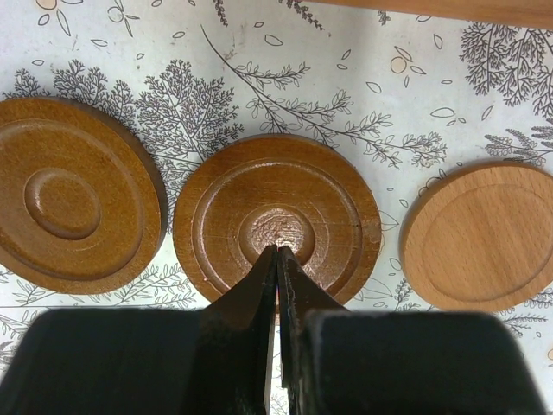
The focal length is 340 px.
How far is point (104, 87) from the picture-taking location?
164mm

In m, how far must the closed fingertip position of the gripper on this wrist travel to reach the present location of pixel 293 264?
0.03

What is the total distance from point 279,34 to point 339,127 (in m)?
0.05

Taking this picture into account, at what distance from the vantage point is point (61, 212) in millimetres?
182

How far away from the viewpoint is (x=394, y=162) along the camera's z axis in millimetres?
171

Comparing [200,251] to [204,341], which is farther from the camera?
[200,251]

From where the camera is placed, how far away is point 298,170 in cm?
16.5

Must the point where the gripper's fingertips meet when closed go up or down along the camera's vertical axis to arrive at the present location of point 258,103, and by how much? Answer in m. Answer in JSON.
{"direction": "up", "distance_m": 0.071}

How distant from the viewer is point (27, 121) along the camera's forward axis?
6.26 inches

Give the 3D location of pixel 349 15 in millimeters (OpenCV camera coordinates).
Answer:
(31, -87, 148)

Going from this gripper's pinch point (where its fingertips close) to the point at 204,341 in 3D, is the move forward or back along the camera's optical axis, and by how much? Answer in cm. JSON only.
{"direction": "back", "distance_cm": 11.7}

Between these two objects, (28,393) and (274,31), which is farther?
(274,31)

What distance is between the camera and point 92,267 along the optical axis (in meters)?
0.19

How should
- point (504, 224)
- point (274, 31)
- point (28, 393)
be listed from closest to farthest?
point (28, 393)
point (274, 31)
point (504, 224)

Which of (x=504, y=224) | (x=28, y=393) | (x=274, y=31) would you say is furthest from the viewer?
(x=504, y=224)

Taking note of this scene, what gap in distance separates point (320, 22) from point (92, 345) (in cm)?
15.7

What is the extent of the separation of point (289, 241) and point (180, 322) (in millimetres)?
150

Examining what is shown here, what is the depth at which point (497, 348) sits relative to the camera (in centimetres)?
3.1

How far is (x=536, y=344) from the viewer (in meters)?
0.21

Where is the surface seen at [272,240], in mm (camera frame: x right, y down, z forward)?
(-4, 16, 182)

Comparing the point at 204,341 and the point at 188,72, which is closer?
the point at 204,341

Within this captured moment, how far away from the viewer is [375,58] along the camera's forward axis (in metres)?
0.15

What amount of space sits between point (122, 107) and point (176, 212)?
0.191 feet

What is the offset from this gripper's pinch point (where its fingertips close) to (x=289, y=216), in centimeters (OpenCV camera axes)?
(0.6, -1.6, 2.8)

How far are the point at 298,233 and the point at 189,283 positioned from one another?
74 millimetres

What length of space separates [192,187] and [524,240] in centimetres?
17.5

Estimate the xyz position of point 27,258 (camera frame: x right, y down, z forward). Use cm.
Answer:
(-14.2, 2.6, 18.9)
